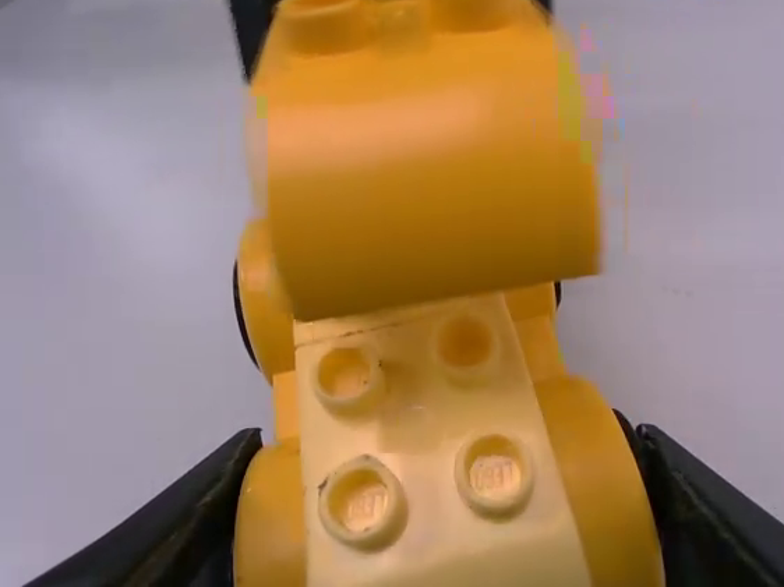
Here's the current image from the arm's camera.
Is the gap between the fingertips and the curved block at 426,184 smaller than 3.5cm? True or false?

false

